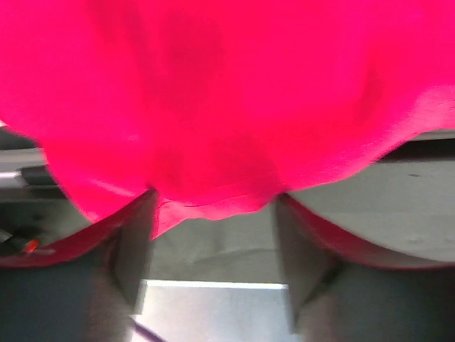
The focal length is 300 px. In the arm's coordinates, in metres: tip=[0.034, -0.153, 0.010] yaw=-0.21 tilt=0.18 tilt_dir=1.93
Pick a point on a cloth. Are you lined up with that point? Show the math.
Cloth: pixel (223, 93)
Where the gripper would land: (212, 197)
Offset right in the picture ≈ 0.005 m
Offset up in the picture ≈ 0.056 m
Picture right, in the arm's axes = (cos(yaw), sin(yaw)) = (cos(-0.21), sin(-0.21)) = (0.978, -0.208)
Picture up, in the arm's axes = (-sin(yaw), cos(yaw)) = (0.208, 0.978)
Move = offset right × picture right + offset up × picture up = 0.005 × (0.978, -0.208) + 0.056 × (0.208, 0.978) = (0.017, 0.054) m
Goal = tip + move = (0.034, -0.153) + (0.017, 0.054) = (0.051, -0.099) m
Distance to move = √(0.017² + 0.054²) = 0.057 m
Lined up (within 0.02 m)? 0.057 ≥ 0.02, so no
